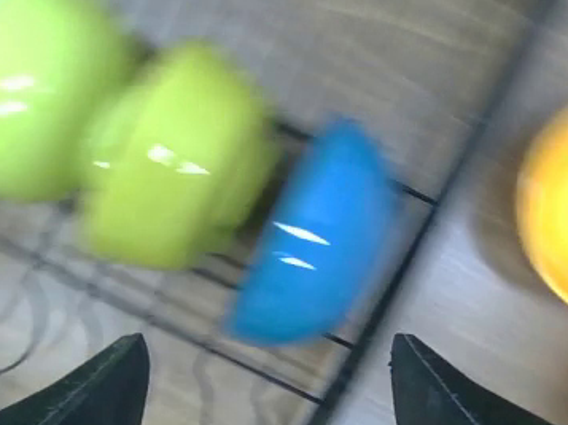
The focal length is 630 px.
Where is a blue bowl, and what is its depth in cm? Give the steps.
Location: (325, 233)
Edges: (279, 342), (367, 137)
Size in pixels = sqrt((367 - 279)^2 + (342 - 137)^2) = 223 px
Physical size: about 9.3 cm
Distance = focal length * physical size / size in pixels = 630 * 9.3 / 223 = 26.3 cm
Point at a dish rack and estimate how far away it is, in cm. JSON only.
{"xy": [381, 2], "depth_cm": 34.3}
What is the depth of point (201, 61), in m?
0.258
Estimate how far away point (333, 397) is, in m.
0.343
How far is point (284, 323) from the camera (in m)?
0.257
